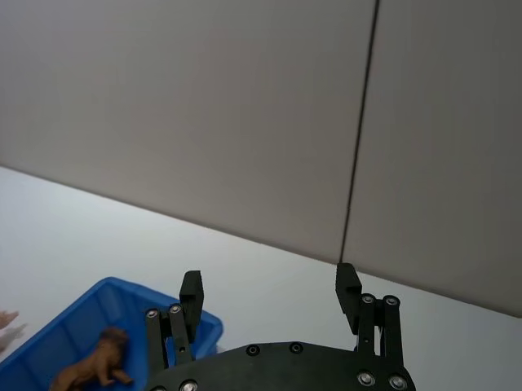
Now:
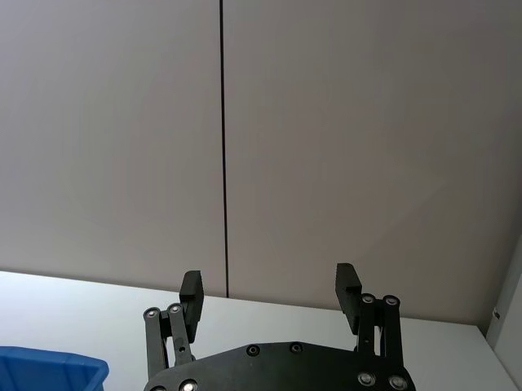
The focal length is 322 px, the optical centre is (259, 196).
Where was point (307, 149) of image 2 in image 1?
[484, 101]
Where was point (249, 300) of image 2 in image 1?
[366, 274]
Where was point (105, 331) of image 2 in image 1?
[215, 280]
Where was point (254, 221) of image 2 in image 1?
[388, 188]
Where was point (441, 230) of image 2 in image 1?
out of view
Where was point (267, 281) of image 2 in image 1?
[390, 257]
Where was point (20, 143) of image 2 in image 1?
[146, 82]
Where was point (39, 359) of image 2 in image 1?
[159, 302]
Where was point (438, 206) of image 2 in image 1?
out of view
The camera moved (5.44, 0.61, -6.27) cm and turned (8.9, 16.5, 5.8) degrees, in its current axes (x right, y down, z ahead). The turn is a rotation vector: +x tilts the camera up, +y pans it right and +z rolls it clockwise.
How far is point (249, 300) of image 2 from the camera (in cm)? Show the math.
Match in image 1: (366, 274)
Lens distortion: small
With the camera's turn undone = (366, 274) rotated by (-8.9, -16.5, -5.8) degrees = (282, 317)
Shift in x = 282 - 249 = 33 px
Pixels from centre = 282 - 259 = 23 px
Depth = (focal length · move right - pixels from centre · move ahead) / shift = (322 · 5.44 - 23 · (-6.27)) / 33 = (1751.68 - (-144.21)) / 33 = 1895.89 / 33 = 57.5 cm
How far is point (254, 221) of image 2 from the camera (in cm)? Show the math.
Match in image 1: (388, 188)
Lens distortion: small
With the camera's turn undone = (388, 188) rotated by (-8.9, -16.5, -5.8) degrees = (291, 230)
Shift in x = 291 - 254 = 37 px
Pixels from centre = 291 - 259 = 32 px
Depth = (focal length · move right - pixels from centre · move ahead) / shift = (322 · 5.44 - 32 · (-6.27)) / 37 = (1751.68 - (-200.64)) / 37 = 1952.32 / 37 = 52.8 cm
